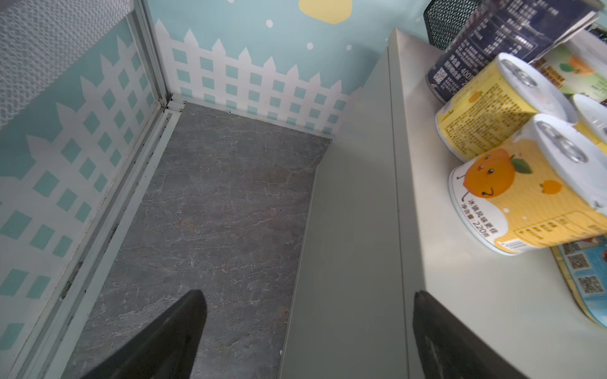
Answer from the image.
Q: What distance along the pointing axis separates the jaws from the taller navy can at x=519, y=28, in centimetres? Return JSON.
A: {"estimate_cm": 14.7}
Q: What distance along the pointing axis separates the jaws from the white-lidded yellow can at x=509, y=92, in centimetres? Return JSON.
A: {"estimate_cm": 10.5}
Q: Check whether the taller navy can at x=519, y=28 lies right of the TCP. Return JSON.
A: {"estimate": true}
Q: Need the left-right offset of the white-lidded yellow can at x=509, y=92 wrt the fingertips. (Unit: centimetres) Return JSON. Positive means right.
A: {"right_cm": 15.1}
